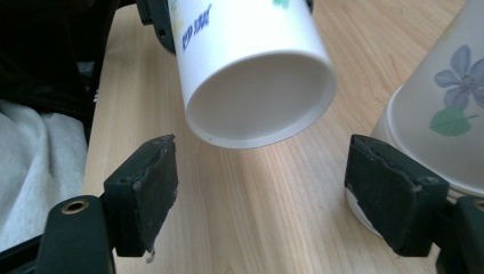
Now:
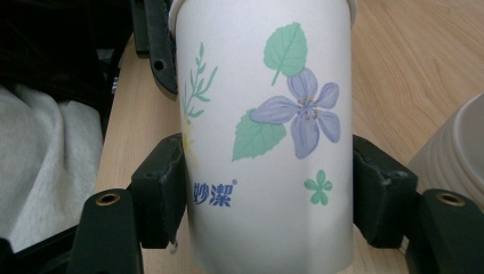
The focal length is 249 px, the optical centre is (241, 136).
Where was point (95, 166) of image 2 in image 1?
[80, 172]
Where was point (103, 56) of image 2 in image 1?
[83, 69]
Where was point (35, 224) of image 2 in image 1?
[24, 228]
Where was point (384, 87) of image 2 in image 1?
[347, 82]
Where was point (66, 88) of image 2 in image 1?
[49, 101]
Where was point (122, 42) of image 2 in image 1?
[102, 54]
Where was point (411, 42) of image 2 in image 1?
[370, 40]
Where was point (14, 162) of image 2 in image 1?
out of view
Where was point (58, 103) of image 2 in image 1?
[42, 115]
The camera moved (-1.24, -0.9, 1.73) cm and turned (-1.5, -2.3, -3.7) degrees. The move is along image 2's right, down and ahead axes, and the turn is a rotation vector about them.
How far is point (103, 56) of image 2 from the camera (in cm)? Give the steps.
In image 1: (83, 69)
Lens distortion: small
With the camera's turn undone = (83, 69) rotated by (1.5, 2.3, 3.7) degrees = (100, 54)
Parallax in x = 100 - 103 = -3 px, too small to triangulate
Estimated depth ~ 37.3 cm
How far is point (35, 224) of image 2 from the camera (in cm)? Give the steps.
In image 1: (24, 228)
Lens distortion: small
With the camera's turn undone = (24, 228) rotated by (1.5, 2.3, 3.7) degrees = (38, 205)
Parallax in y = 205 - 224 = -19 px
Pixels from centre = 205 - 136 = 69 px
Depth = (focal length * move down - pixels from centre * move ahead) / parallax = (249 * (-0.9) - 69 * 1.73) / (-19) = (-224.1 - 119.37) / (-19) = -343.47 / (-19) = 18.1 cm
